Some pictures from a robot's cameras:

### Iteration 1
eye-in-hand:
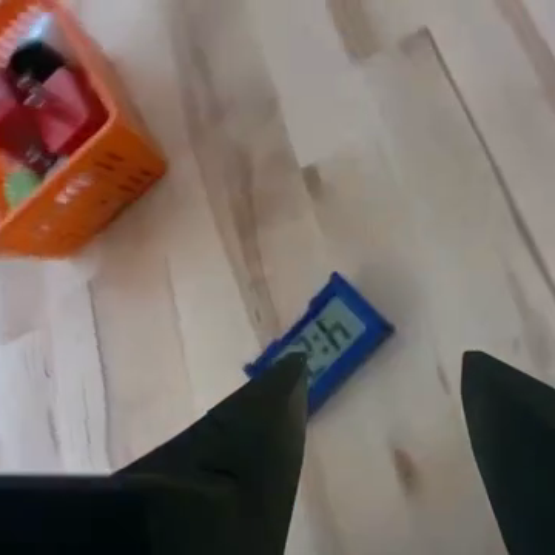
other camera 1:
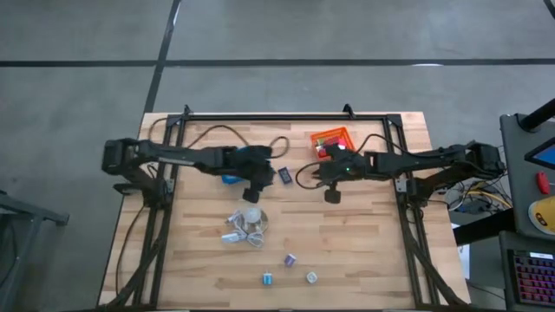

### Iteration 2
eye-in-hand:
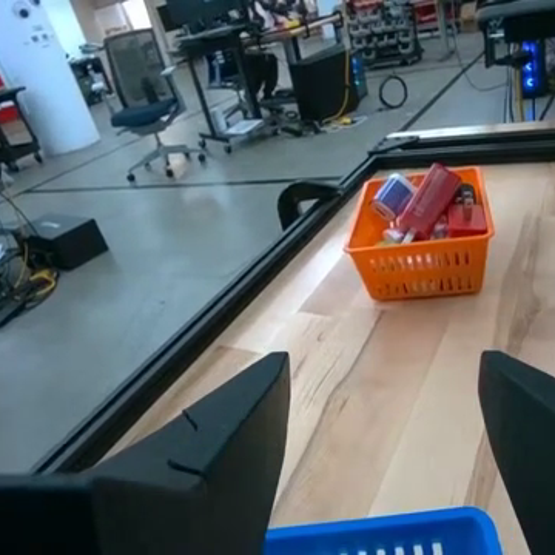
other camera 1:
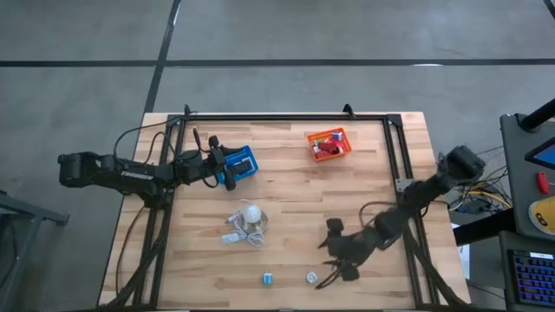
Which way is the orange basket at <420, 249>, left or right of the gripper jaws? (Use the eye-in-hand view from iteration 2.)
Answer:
right
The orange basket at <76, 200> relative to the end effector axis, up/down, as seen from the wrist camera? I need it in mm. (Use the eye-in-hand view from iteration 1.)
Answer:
up 6
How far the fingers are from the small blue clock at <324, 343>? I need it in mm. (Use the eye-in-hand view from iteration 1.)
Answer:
108
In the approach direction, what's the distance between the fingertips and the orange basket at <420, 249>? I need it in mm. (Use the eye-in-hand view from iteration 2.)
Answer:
265
